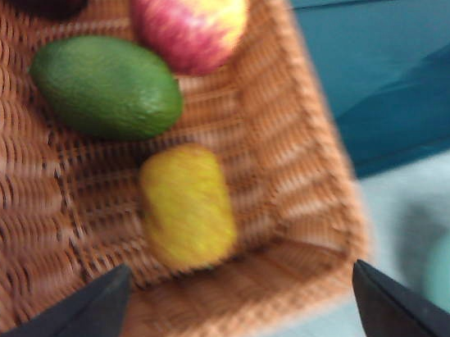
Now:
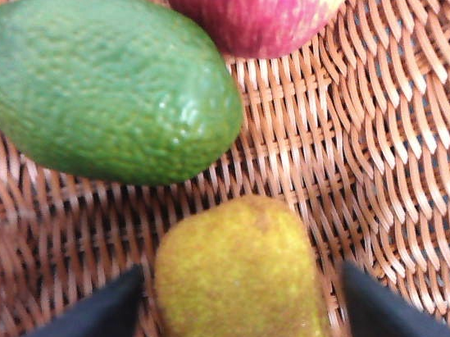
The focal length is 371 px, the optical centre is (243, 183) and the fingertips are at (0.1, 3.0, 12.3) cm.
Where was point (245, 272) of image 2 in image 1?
[186, 174]
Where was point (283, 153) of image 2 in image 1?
[208, 131]
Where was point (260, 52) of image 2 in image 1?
[191, 71]
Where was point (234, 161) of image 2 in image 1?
[178, 134]
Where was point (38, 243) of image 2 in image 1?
[62, 180]
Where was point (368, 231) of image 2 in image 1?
[259, 176]
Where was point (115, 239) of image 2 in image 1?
[109, 179]
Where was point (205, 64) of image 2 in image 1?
[162, 74]
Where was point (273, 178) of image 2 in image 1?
[202, 145]
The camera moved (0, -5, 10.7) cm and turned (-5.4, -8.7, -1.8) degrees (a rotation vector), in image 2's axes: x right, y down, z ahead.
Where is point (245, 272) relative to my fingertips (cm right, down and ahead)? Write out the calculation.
In image 1: (186, 174)
Lens distortion: small
Without the rotation = (186, 174) rotated by (5.4, 8.7, 1.8) degrees = (243, 138)
Parallax in y = 138 − 272 = -134 px
Pixels from centre = 138 − 183 = -45 px
Depth = (focal length × move down − pixels from centre × move ahead) ÷ parallax = (371 × (-5) − (-45) × 10.7) ÷ (-134) = (-1855 − (-481.5)) ÷ (-134) = -1373.5 ÷ (-134) = 10.2 cm
Right of the camera = (x − centre x) × depth ÷ focal length = (245 − 243) × 10.2 ÷ 371 = 0.1 cm
Down from the camera = (y − centre y) × depth ÷ focal length = (272 − 183) × 10.2 ÷ 371 = 2.4 cm
From the fingertips = (right, down, depth) − fingertips = (0.1, 2.4, 10.2) − (0.1, 3.0, 12.3) = (0.0, -0.6, -2.1) cm
Would closing now pinch that exact spot? maybe
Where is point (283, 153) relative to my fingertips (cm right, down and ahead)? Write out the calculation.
In image 1: (208, 131)
Lens distortion: small
Without the rotation = (208, 131) rotated by (5.4, 8.7, 1.8) degrees = (267, 95)
Parallax in y = 95 − 153 = -58 px
Pixels from centre = 95 − 183 = -88 px
Depth = (focal length × move down − pixels from centre × move ahead) ÷ parallax = (371 × (-5) − (-88) × 10.7) ÷ (-58) = (-1855 − (-941.6)) ÷ (-58) = -913.4 ÷ (-58) = 15.7 cm
Right of the camera = (x − centre x) × depth ÷ focal length = (283 − 243) × 15.7 ÷ 371 = 1.7 cm
Down from the camera = (y − centre y) × depth ÷ focal length = (153 − 183) × 15.7 ÷ 371 = -1.3 cm
From the fingertips = (right, down, depth) − fingertips = (1.7, -1.3, 15.7) − (0.1, 3.0, 12.3) = (1.6, -4.3, 3.4) cm
Would closing now pinch that exact spot? no
